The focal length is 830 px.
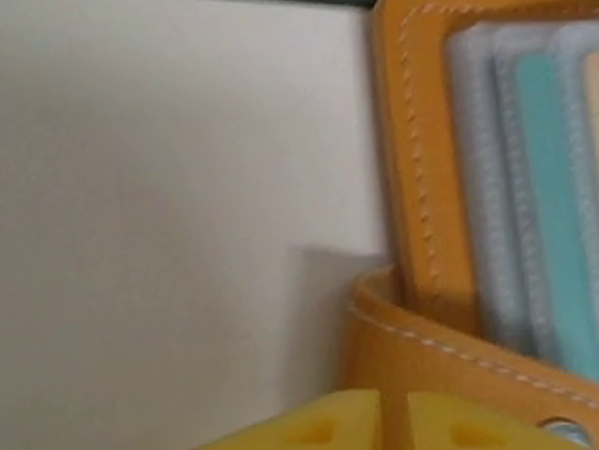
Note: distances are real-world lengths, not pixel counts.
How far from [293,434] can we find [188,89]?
0.051m

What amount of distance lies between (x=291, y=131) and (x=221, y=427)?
4.1cm

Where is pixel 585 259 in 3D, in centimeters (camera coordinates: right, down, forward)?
(4.3, 0.5, 12.2)

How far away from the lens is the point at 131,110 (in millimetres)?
112

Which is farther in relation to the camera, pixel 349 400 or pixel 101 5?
pixel 101 5

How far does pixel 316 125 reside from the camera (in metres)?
0.121

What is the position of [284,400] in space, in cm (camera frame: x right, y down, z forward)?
(-0.2, 2.4, 11.8)

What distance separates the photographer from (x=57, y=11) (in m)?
0.108

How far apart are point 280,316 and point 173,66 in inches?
1.48

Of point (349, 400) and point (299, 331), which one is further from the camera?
point (299, 331)

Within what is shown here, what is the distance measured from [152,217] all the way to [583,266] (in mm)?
62

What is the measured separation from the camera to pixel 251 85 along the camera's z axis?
118mm

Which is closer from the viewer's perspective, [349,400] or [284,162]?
[349,400]

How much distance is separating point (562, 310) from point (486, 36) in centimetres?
4.2

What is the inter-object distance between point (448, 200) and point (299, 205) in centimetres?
2.2

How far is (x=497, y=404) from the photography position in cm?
11.1

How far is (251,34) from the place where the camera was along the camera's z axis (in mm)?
118

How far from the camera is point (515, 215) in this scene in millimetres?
118

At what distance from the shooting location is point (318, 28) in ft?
0.399

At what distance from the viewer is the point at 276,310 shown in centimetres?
11.8

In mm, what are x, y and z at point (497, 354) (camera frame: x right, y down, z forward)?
(26, 17, 111)
